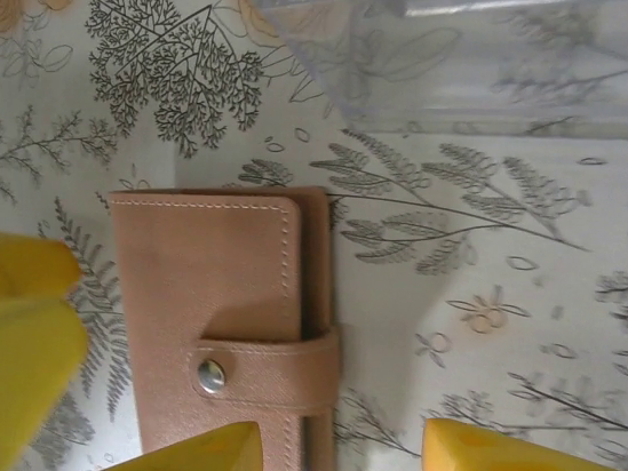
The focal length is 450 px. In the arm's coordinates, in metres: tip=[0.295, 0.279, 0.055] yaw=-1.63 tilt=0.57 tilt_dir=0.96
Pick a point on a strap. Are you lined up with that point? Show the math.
Strap: pixel (292, 377)
Where the gripper would land: (409, 376)
Gap right in the image ≈ -0.027 m
Gap up in the image ≈ 0.001 m
Image right, in the arm's axes = (cos(yaw), sin(yaw)) = (cos(-1.63), sin(-1.63)) = (-0.059, -0.998)
Image up, in the arm's axes = (-sin(yaw), cos(yaw)) = (0.998, -0.059)
Move = gap right · image right + gap up · image up = -0.027 · (-0.059, -0.998) + 0.001 · (0.998, -0.059) = (0.003, 0.027) m
Goal = tip + move = (0.295, 0.279) + (0.003, 0.027) = (0.298, 0.306) m
Distance to move = √(0.003² + 0.027²) = 0.027 m
Lined up (within 0.02 m)? 0.027 ≥ 0.02, so no
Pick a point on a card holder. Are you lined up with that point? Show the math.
Card holder: pixel (225, 269)
Where the gripper would land: (409, 376)
Gap right in the image ≈ -0.048 m
Gap up in the image ≈ 0.031 m
Image right, in the arm's axes = (cos(yaw), sin(yaw)) = (cos(-1.63), sin(-1.63)) = (-0.059, -0.998)
Image up, in the arm's axes = (-sin(yaw), cos(yaw)) = (0.998, -0.059)
Move = gap right · image right + gap up · image up = -0.048 · (-0.059, -0.998) + 0.031 · (0.998, -0.059) = (0.034, 0.046) m
Goal = tip + move = (0.295, 0.279) + (0.034, 0.046) = (0.329, 0.325) m
Distance to move = √(0.034² + 0.046²) = 0.057 m
Lined up (within 0.02 m)? 0.057 ≥ 0.02, so no
